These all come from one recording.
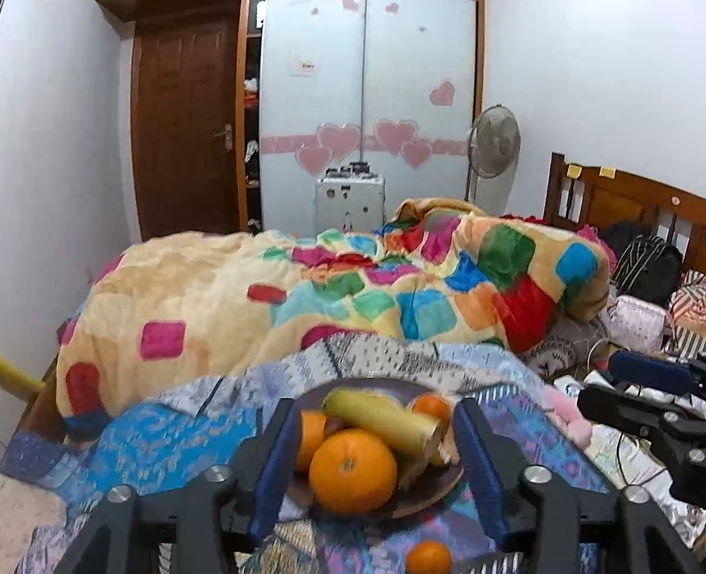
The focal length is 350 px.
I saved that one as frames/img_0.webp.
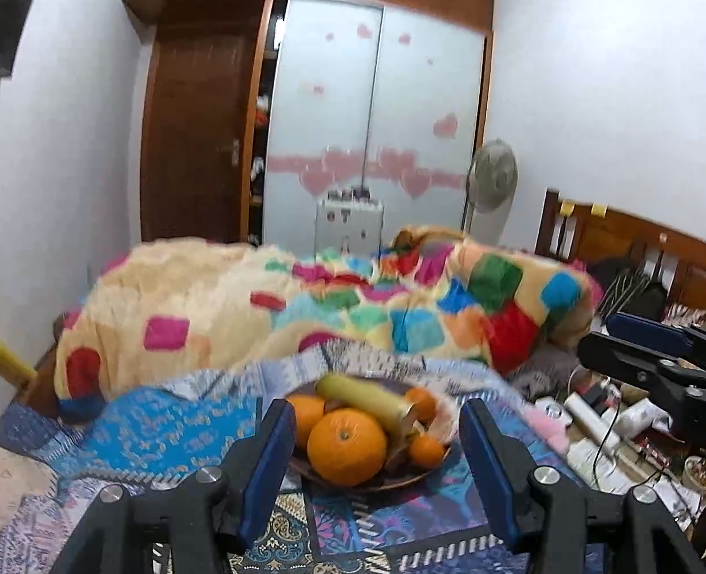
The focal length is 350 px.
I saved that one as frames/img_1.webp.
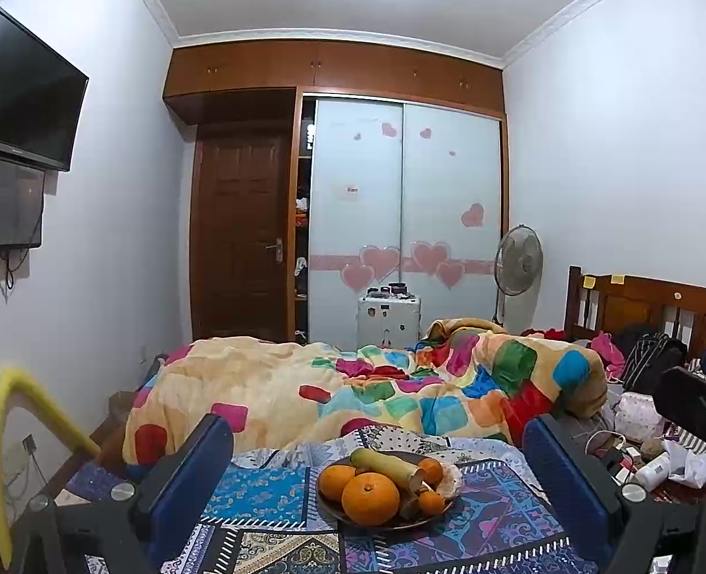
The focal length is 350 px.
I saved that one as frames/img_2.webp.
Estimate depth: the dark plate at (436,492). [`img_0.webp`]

About 25.1 centimeters

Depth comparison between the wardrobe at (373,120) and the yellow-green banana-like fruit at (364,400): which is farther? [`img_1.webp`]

The wardrobe

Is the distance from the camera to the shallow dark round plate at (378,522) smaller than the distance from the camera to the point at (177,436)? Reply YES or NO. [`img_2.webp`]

YES

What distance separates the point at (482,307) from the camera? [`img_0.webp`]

About 67.9 centimeters

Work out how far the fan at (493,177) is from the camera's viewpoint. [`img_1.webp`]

About 178.0 centimeters

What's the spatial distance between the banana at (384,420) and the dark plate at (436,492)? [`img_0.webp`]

About 7.9 centimeters

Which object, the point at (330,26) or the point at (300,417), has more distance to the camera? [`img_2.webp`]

The point at (330,26)

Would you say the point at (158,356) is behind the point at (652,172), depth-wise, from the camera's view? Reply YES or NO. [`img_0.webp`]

NO

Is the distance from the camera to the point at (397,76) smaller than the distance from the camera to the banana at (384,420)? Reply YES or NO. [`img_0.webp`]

NO

